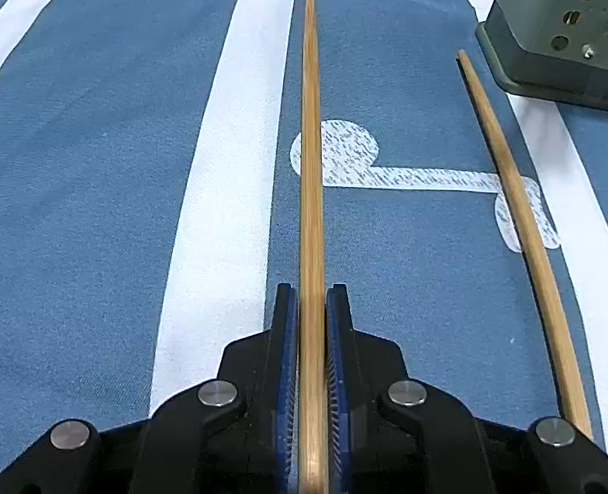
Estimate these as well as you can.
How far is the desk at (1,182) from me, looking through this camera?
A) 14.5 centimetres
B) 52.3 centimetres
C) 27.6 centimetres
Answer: A
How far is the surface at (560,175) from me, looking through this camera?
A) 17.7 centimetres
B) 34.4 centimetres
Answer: A
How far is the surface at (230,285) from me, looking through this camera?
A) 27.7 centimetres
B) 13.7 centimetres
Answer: B
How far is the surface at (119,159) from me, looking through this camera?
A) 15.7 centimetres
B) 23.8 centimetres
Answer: A
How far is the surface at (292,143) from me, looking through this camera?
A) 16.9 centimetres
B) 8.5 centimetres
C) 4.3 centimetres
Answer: A
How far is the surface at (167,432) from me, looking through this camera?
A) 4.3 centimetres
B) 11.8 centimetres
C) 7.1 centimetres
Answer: C
